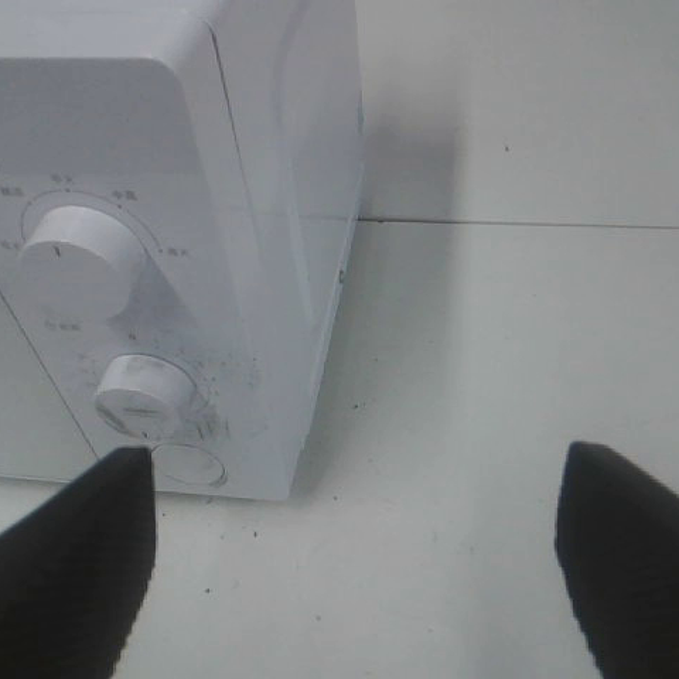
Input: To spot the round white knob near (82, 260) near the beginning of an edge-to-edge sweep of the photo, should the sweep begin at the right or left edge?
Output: left
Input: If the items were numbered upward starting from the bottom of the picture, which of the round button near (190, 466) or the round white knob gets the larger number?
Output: the round white knob
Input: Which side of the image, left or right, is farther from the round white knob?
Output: right
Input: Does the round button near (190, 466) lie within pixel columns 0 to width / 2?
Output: yes
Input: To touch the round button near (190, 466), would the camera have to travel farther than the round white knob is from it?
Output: yes
